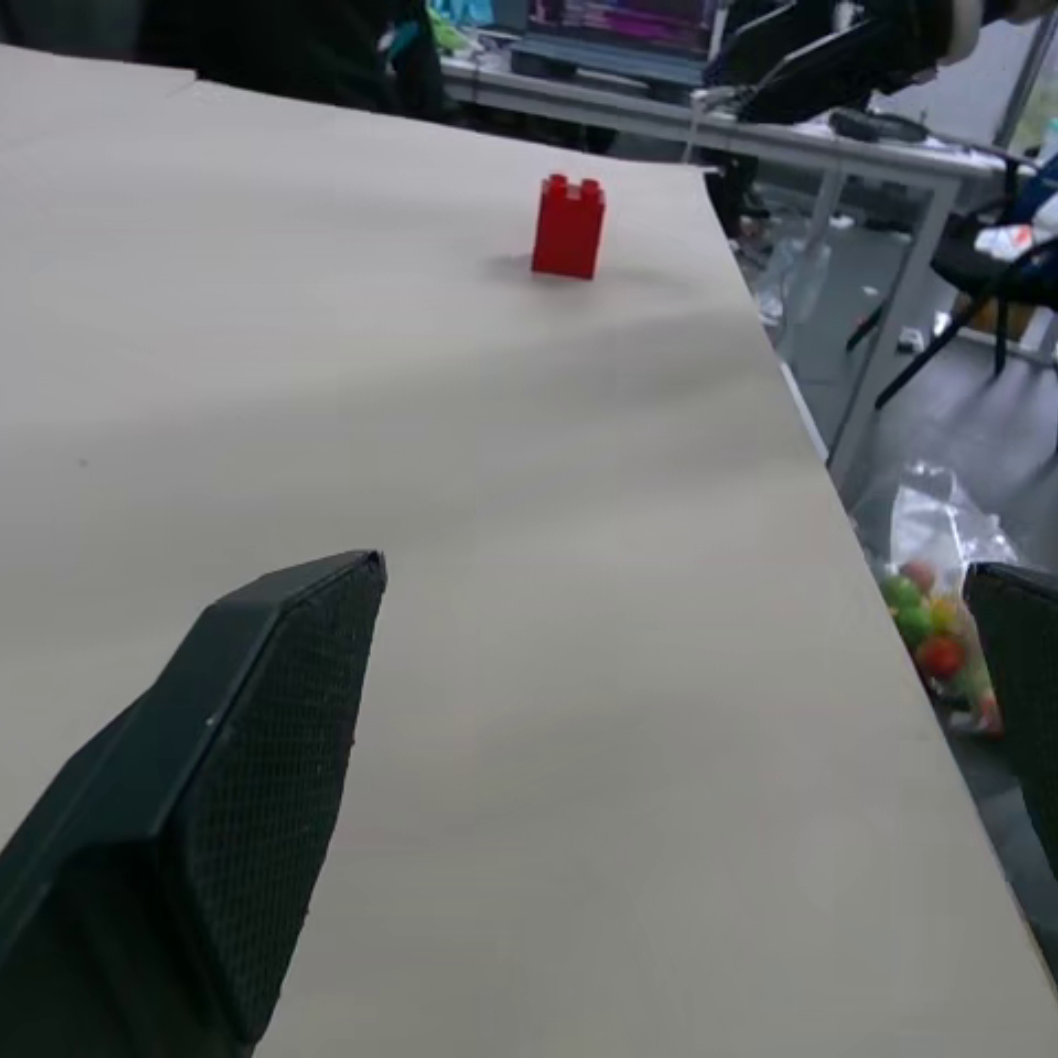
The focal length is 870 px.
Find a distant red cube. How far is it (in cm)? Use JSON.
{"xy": [569, 225], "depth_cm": 37.0}
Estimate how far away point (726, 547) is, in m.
0.228
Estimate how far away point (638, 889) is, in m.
0.141
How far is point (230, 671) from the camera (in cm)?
6.8
